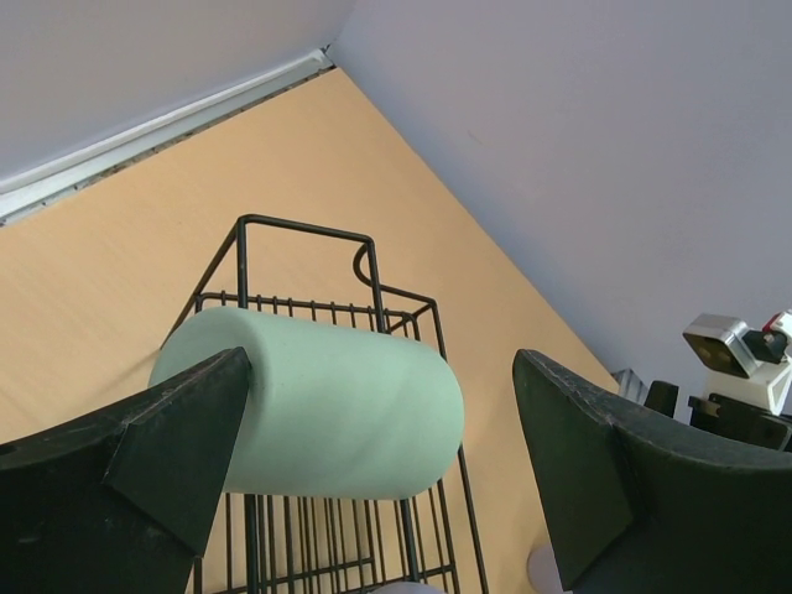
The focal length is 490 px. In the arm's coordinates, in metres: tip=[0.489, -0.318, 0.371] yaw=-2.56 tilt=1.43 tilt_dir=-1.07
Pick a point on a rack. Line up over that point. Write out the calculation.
Rack: pixel (309, 545)
Spot straight below the gripper: (328, 391)
Offset right in the image ≈ 0.127 m, ignoring height (the point only appears left of the landing spot because of the viewpoint)
Offset up in the image ≈ -0.032 m
Image right, in the arm's axes = (cos(yaw), sin(yaw)) = (cos(-2.56), sin(-2.56)) = (-0.836, -0.549)
Image up, in the arm's axes = (-sin(yaw), cos(yaw)) = (0.549, -0.836)
Move = offset right × image right + offset up × image up = 0.127 × (-0.836, -0.549) + (-0.032) × (0.549, -0.836) = (-0.124, -0.043) m
New position = tip + move = (0.489, -0.318) + (-0.124, -0.043) = (0.365, -0.361) m
Length of the move = √((-0.124)² + (-0.043)²) = 0.131 m
Lined up to begin with (within 0.02 m)? 0.131 ≥ 0.02, so no
